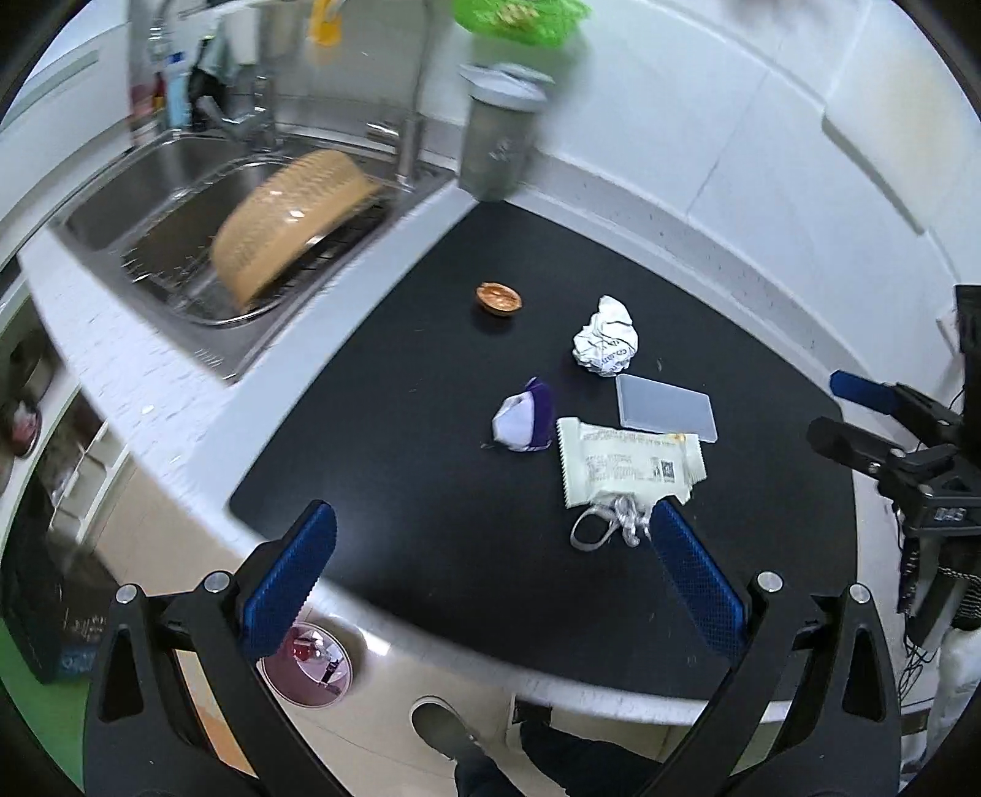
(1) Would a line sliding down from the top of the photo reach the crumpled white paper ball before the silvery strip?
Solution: yes
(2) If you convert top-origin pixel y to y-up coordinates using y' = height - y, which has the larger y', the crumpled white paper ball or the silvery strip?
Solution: the crumpled white paper ball
